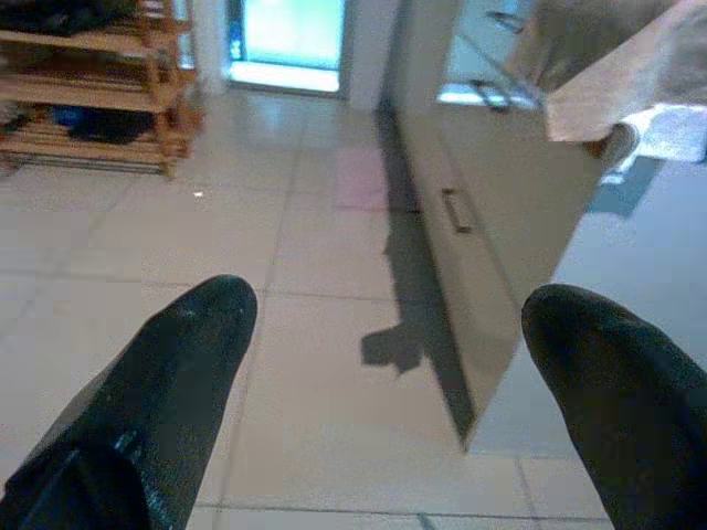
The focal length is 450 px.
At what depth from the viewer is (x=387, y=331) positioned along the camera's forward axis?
1124 millimetres

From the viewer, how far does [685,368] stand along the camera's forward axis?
0.215 feet

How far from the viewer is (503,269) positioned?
0.770 m

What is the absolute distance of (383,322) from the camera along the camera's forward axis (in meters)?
1.147

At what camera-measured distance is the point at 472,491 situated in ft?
2.739

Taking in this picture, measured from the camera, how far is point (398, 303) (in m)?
1.210

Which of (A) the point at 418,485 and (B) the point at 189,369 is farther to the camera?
(A) the point at 418,485

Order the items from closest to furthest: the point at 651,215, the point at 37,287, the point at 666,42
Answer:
1. the point at 666,42
2. the point at 651,215
3. the point at 37,287

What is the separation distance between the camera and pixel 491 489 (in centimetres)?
84.3

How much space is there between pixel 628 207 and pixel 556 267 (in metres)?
0.116

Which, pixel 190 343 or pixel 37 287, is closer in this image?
pixel 190 343

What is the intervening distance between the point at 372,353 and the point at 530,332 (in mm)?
979

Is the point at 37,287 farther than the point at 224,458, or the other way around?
the point at 37,287

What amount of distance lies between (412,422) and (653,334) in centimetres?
91.5

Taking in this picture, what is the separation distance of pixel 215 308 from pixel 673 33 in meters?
0.515

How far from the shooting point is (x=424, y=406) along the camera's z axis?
3.149 ft

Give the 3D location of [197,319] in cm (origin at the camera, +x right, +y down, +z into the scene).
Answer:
(-2.9, 1.0, 7.8)

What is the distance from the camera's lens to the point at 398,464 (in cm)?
85.6

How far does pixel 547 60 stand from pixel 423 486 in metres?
0.747

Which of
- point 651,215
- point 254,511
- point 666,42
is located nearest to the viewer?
point 666,42

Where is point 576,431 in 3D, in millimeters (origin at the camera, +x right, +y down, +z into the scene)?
(40, 31, 83)

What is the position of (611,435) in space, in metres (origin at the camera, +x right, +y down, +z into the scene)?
(0.041, 0.028, 0.073)
